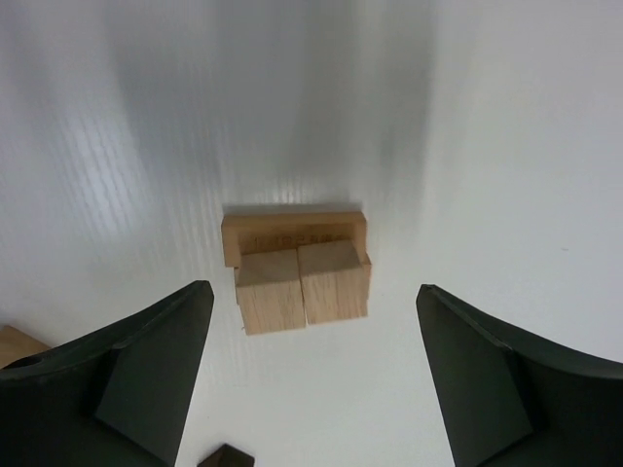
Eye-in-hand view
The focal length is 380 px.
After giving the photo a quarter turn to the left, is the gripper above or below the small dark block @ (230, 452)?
Above
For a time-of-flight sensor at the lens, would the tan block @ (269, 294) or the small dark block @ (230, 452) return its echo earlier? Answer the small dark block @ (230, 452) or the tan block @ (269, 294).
The tan block
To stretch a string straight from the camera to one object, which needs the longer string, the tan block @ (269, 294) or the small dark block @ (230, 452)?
The small dark block
